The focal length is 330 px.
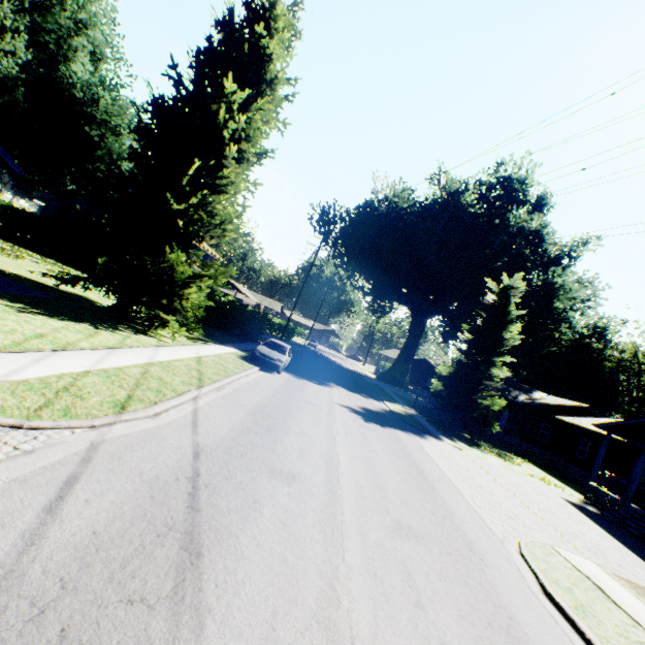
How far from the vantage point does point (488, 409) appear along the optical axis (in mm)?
26072

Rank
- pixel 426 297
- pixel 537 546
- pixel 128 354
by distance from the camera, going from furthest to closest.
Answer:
pixel 426 297 > pixel 128 354 > pixel 537 546

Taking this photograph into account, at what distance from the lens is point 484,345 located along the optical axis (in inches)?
1020

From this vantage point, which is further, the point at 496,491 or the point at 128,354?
the point at 496,491

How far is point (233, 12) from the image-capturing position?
14.8 meters

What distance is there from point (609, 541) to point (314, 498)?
13766mm

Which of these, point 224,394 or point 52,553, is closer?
point 52,553

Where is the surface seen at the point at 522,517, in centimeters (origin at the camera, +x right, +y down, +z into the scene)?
(654, 637, 1086)

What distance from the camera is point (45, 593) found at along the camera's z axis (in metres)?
2.83

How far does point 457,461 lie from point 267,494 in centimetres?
1223

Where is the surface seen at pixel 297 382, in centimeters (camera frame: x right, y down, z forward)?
(-143, 343, 1896)

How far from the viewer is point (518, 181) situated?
5095 centimetres

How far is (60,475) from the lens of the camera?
13.9 ft

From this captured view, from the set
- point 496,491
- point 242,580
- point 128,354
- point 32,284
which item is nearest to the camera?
point 242,580

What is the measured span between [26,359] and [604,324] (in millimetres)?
73446

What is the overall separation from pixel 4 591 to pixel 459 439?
25.4m

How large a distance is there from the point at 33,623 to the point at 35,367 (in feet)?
18.8

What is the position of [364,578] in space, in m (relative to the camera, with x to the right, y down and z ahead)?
(0.61, 3.68, 4.77)

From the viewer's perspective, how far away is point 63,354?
8114 millimetres

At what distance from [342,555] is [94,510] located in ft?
11.4

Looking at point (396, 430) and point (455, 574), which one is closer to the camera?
point (455, 574)

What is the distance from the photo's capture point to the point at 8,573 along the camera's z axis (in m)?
2.86

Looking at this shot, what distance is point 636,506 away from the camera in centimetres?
1893
